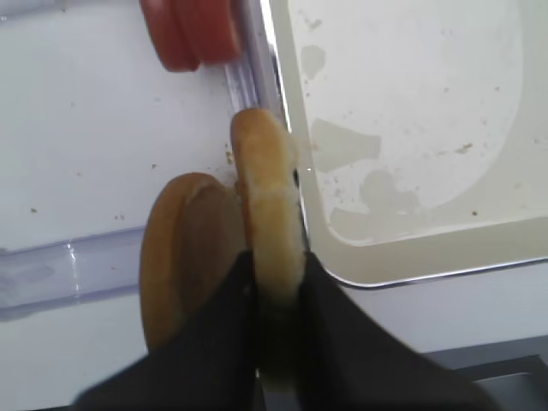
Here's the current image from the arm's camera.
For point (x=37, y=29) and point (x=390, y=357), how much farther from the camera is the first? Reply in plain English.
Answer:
From the camera, point (x=37, y=29) is more distant than point (x=390, y=357) by 121 millimeters.
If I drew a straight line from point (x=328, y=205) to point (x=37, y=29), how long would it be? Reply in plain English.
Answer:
Between point (x=328, y=205) and point (x=37, y=29), the distance is 154 millimeters.
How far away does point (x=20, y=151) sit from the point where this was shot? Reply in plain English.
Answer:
The depth of point (x=20, y=151) is 203 millimeters.
